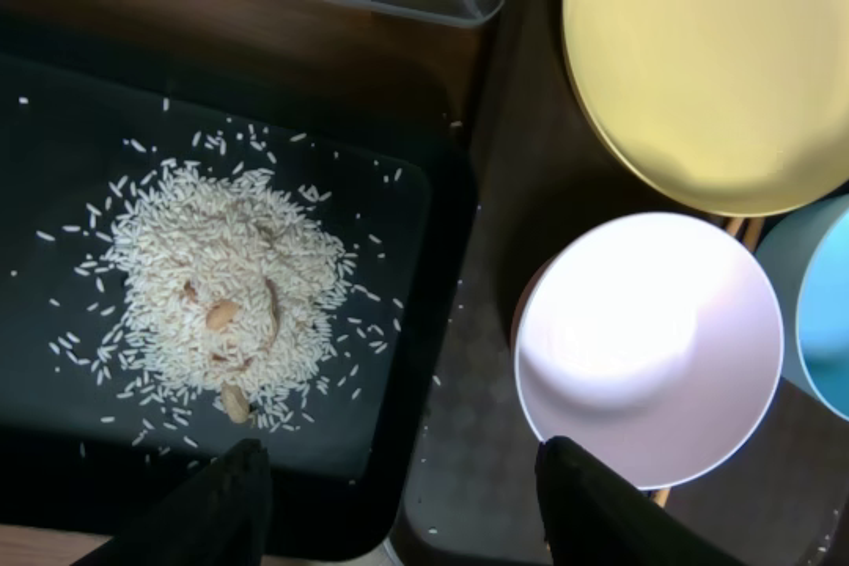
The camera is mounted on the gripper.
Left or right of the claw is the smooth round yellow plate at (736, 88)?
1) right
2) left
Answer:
1
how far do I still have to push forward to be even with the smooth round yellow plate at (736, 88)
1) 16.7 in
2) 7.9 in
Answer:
2
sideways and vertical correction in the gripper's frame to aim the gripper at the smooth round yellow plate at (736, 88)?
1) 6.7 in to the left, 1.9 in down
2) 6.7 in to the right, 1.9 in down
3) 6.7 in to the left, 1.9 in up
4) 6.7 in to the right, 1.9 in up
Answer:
4
